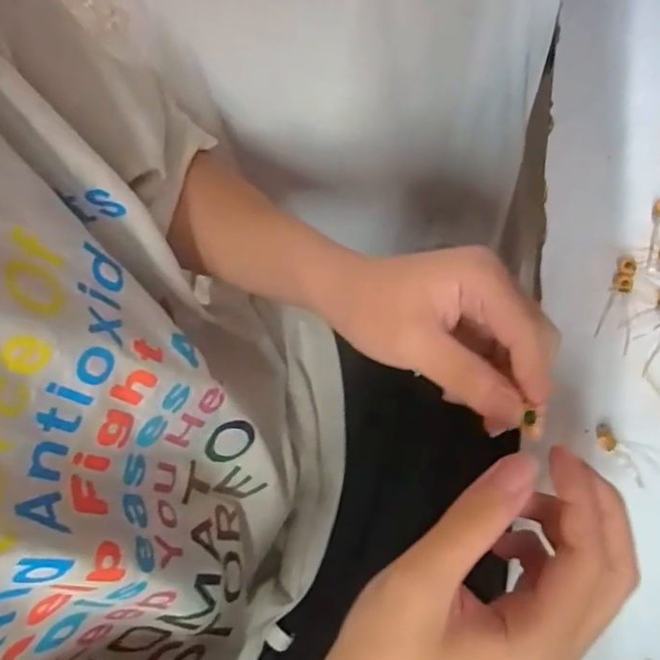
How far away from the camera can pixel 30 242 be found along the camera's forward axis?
25.3cm

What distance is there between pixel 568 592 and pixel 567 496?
35mm

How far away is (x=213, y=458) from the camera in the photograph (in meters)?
0.369

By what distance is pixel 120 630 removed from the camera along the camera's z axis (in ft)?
1.068

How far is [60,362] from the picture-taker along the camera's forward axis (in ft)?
0.835

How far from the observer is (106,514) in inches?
10.95

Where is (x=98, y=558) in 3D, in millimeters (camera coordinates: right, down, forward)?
(-87, 92, 261)

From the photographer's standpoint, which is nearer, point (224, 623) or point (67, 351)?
point (67, 351)

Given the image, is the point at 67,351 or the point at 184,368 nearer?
the point at 67,351

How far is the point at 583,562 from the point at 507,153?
29.9cm

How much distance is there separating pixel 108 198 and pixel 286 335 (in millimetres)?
205

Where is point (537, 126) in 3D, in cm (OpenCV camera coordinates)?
(16.9, -16.2, 45.8)

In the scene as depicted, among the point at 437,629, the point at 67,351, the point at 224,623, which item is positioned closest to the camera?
the point at 437,629

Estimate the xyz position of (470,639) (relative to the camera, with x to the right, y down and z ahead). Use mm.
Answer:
(52, 111, 205)

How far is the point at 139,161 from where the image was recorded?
326 mm

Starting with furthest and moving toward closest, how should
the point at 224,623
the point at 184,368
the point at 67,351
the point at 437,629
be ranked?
the point at 224,623
the point at 184,368
the point at 67,351
the point at 437,629

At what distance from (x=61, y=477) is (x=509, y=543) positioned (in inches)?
7.47

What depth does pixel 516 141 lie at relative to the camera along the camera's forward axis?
1.347 feet

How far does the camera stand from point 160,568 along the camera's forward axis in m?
0.297

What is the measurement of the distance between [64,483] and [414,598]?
0.479ft

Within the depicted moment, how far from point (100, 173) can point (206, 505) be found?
18.8 cm

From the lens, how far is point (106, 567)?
0.864ft
